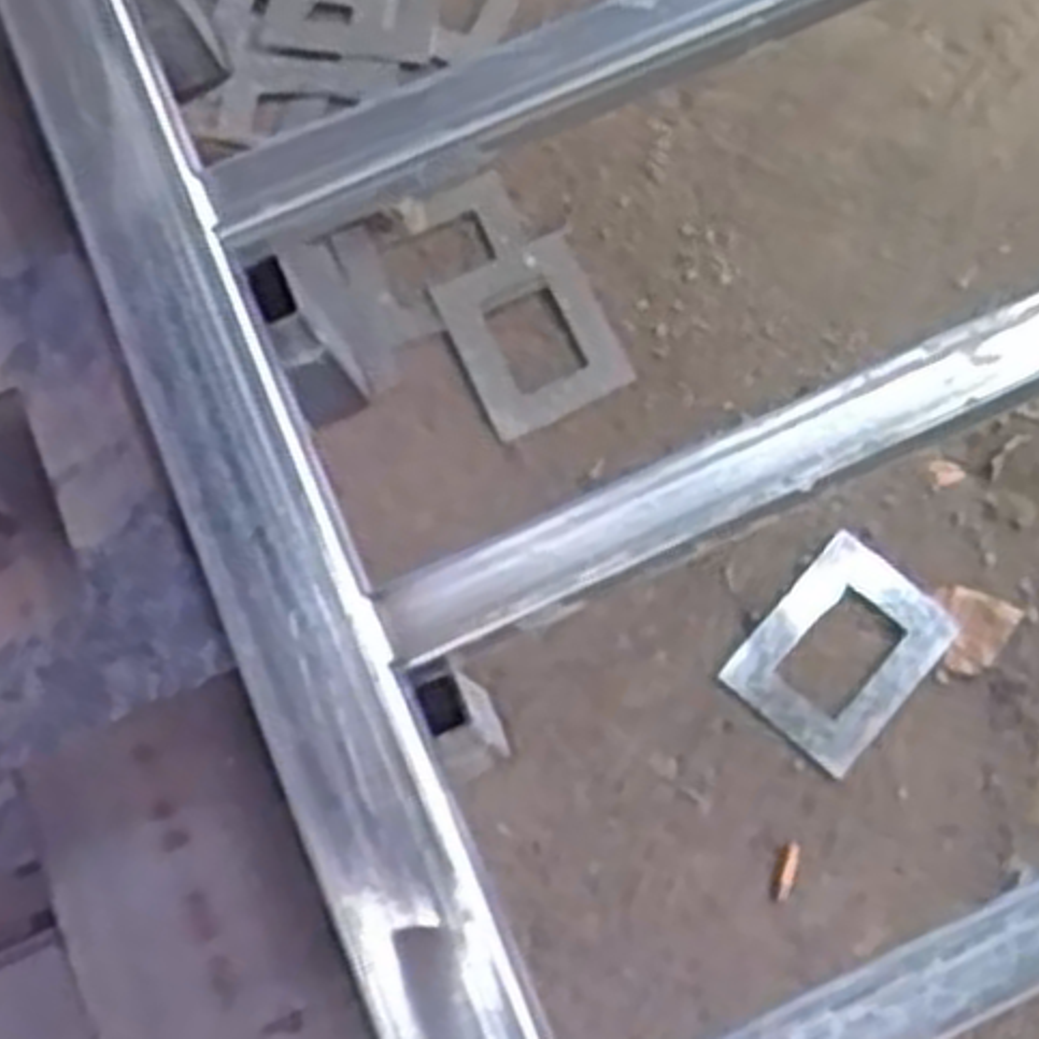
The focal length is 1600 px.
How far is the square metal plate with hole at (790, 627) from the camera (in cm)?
121.5
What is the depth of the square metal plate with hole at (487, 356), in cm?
131.7
